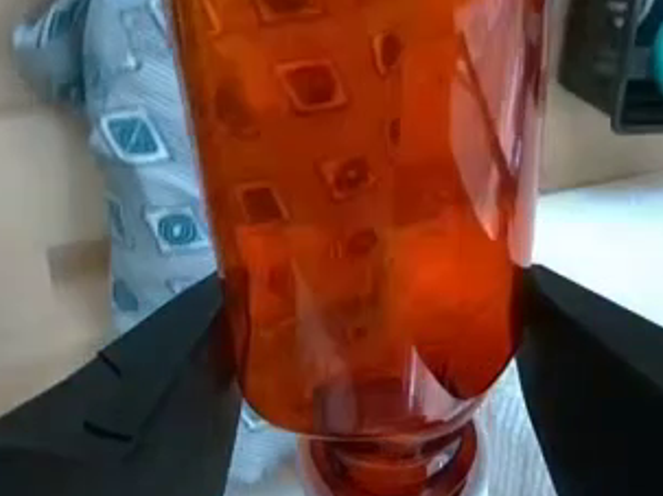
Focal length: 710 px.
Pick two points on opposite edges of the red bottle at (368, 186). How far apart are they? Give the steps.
Actual size ≈ 4.1 cm
Edges: (202, 186), (534, 186)
Apparent size = 534 - 202 = 332 px
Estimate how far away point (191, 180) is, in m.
0.21
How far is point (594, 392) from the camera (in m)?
0.08
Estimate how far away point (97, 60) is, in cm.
20.9
